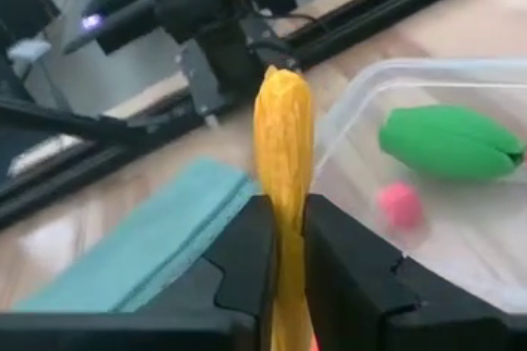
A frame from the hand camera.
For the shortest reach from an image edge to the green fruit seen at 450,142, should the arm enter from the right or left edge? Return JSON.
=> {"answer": "right"}
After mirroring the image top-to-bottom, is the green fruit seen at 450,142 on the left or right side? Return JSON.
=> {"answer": "right"}
